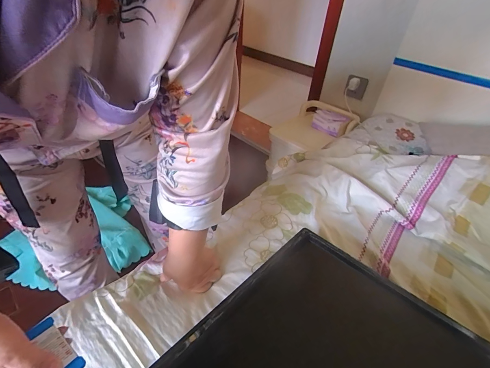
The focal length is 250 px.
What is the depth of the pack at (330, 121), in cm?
111.2
